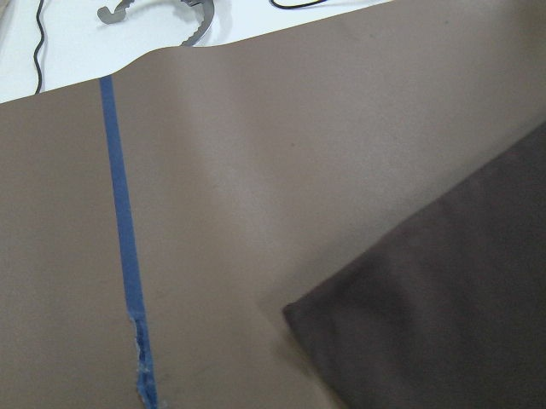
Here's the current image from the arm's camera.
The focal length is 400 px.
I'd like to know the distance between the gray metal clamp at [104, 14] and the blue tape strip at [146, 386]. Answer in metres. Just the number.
0.475
